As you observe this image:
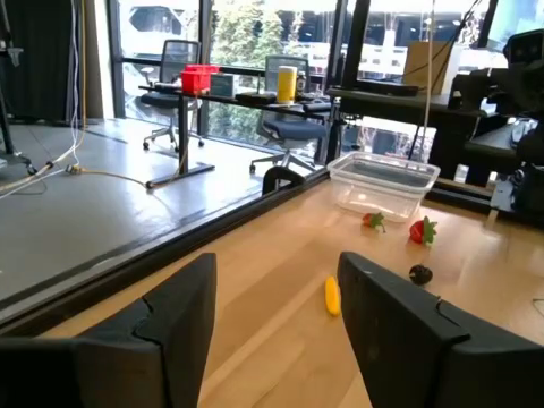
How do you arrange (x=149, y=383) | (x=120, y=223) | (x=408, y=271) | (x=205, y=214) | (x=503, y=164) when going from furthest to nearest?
(x=205, y=214)
(x=120, y=223)
(x=503, y=164)
(x=408, y=271)
(x=149, y=383)

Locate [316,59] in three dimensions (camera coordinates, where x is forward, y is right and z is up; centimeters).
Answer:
(343.1, 40.6, 133.4)

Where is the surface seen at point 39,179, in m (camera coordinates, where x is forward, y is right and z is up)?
(2.813, -1.878, 0.197)

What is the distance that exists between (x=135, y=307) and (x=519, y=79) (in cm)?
57.8

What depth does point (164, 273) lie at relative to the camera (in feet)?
1.360

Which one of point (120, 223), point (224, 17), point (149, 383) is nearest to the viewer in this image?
point (149, 383)

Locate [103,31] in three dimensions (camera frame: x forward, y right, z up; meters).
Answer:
(4.336, -2.059, 2.113)

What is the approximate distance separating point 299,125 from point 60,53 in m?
3.072

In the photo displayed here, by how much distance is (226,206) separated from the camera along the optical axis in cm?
270.1

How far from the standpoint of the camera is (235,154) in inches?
156.19

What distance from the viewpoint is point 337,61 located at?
3.206 meters

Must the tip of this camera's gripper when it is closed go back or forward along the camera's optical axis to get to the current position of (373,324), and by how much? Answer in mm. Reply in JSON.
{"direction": "back", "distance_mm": 27}

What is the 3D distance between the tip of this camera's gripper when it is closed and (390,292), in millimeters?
38

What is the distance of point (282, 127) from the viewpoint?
2.971 metres

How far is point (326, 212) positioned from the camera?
2.051 feet

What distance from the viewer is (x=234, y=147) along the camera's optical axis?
13.695ft

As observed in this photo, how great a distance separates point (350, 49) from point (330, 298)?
37.72 inches

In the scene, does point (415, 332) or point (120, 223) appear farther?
point (120, 223)

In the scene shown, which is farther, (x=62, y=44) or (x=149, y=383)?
(x=62, y=44)

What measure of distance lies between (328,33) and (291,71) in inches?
52.76

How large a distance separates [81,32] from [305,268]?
4.764 metres

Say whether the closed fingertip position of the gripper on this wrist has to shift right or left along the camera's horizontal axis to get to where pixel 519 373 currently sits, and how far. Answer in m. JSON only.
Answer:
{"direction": "right", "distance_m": 0.028}

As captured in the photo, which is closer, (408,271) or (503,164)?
(408,271)

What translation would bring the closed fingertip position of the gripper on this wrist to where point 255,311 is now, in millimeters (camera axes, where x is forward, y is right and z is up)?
(265, -20, -89)

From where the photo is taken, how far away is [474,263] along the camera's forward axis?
0.517 meters

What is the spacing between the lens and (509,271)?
1.664 ft

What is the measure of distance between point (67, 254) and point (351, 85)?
167.2 centimetres
